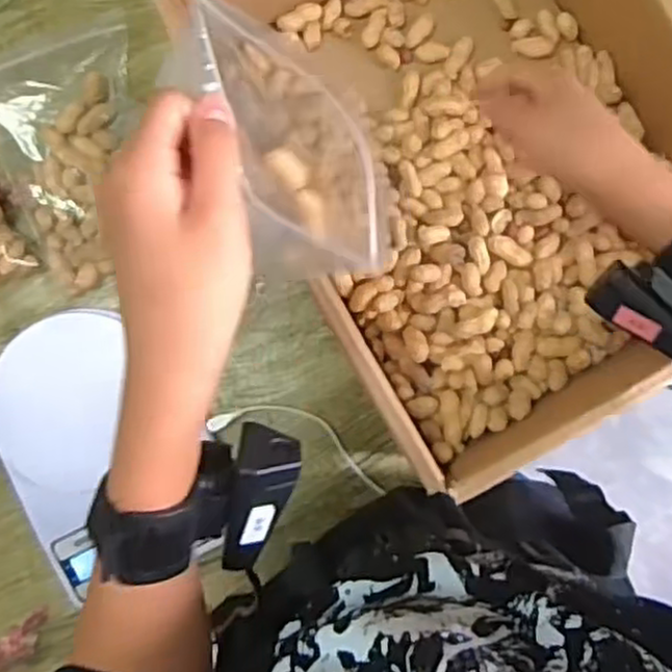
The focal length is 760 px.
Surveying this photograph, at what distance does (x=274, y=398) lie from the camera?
63.1 centimetres

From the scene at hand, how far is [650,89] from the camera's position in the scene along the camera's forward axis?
1.838 feet

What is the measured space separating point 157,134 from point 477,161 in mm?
364

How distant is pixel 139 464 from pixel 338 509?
1.094ft

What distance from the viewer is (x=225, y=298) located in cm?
29.8

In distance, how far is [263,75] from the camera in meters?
0.625

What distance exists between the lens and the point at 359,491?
2.067ft

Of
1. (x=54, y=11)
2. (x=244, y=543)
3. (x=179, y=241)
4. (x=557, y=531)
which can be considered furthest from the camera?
(x=54, y=11)

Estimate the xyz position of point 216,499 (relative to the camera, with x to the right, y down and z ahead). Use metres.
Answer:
(-0.054, 0.075, 0.359)

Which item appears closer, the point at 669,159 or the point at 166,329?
the point at 166,329

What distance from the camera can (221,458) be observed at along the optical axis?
36.4cm

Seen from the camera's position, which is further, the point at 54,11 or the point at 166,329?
the point at 54,11

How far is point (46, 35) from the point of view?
0.638m

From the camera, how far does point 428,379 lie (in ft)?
1.857

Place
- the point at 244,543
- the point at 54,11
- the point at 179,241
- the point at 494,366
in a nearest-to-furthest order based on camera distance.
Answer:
the point at 179,241, the point at 244,543, the point at 494,366, the point at 54,11

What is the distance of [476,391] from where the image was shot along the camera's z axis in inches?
21.59

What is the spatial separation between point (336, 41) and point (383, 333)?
0.243 m

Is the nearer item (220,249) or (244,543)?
(220,249)

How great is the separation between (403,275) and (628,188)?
0.761ft

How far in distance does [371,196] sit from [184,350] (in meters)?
0.105

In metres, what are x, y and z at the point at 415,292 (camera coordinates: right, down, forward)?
(0.063, -0.034, 0.595)

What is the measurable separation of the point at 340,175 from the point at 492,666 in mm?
414

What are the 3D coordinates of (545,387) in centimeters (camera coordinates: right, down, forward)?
(15.9, 3.9, 56.8)
